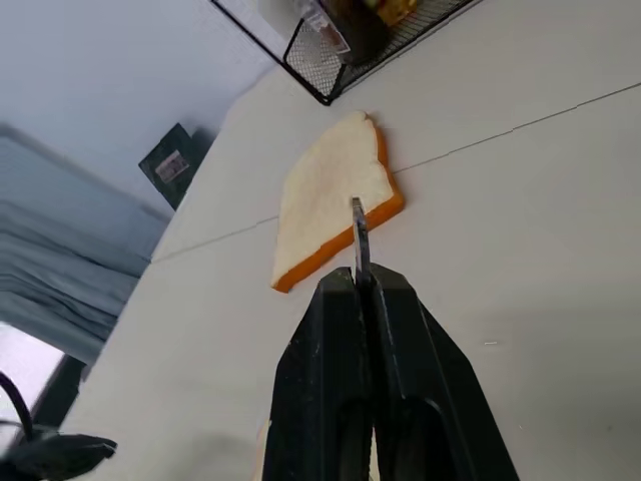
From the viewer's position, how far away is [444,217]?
205 millimetres

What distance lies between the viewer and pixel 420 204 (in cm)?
22.5

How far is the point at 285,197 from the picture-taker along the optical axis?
33.7 centimetres

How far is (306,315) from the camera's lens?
7.9 centimetres

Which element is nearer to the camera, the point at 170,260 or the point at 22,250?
the point at 170,260

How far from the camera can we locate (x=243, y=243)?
39.4 cm

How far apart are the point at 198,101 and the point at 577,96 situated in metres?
0.805

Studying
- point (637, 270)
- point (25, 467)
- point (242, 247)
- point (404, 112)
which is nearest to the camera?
point (637, 270)

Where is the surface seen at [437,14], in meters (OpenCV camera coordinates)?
(0.101, -0.189, 0.323)

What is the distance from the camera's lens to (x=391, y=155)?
273mm

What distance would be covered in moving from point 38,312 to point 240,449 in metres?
1.144

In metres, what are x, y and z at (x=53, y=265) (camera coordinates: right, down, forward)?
(-0.772, 0.068, 1.146)

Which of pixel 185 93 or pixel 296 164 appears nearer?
pixel 296 164

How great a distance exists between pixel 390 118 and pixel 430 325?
0.256 metres

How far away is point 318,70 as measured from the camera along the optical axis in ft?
1.321

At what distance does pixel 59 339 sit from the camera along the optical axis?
3.705ft

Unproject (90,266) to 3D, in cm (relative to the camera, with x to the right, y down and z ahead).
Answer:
(-70.0, 7.5, 121.3)

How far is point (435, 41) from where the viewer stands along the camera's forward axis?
12.17 inches

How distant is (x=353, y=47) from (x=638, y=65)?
25.2cm

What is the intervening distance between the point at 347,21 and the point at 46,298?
1.187 metres

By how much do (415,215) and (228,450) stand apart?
181 mm

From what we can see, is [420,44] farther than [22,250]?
No

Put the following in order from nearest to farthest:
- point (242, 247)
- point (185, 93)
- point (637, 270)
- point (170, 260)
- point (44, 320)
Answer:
1. point (637, 270)
2. point (242, 247)
3. point (170, 260)
4. point (185, 93)
5. point (44, 320)
